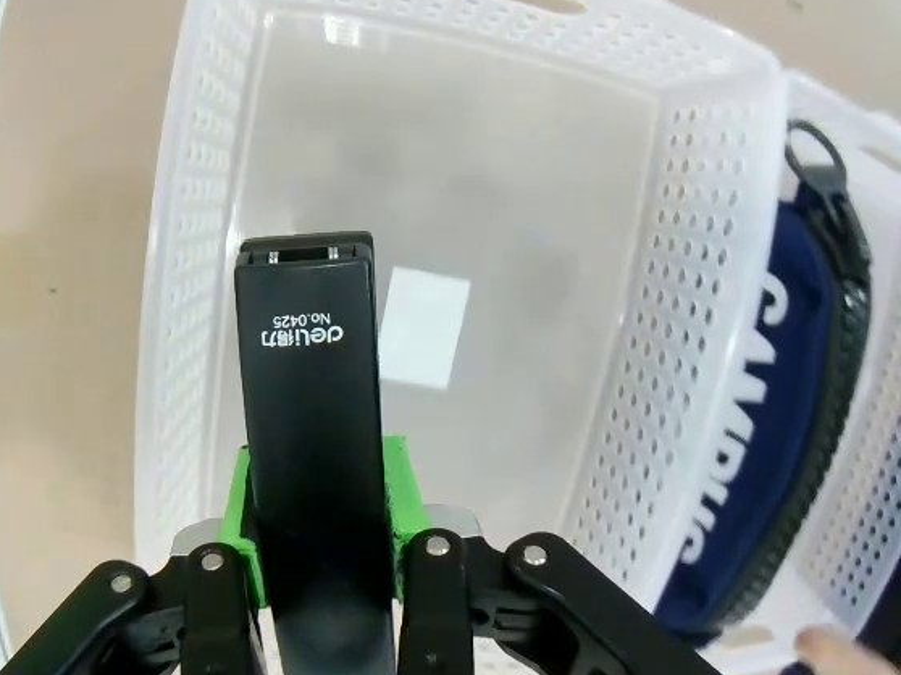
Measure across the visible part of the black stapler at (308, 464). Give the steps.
Real size ≈ 2.7 cm
Edges: (250, 468), (383, 459)
Size in pixels = √((383 - 250)² + (468 - 459)²) = 133 px
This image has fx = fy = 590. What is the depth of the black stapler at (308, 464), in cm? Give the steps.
Distance from the camera = focal length · real size / size in pixels = 590 · 2.7 / 133 = 12.0 cm
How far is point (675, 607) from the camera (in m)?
0.24
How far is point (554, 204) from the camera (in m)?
0.25
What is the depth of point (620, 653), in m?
0.08
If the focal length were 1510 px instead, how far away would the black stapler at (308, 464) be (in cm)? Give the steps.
Distance from the camera = focal length · real size / size in pixels = 1510 · 2.7 / 133 = 30.7 cm
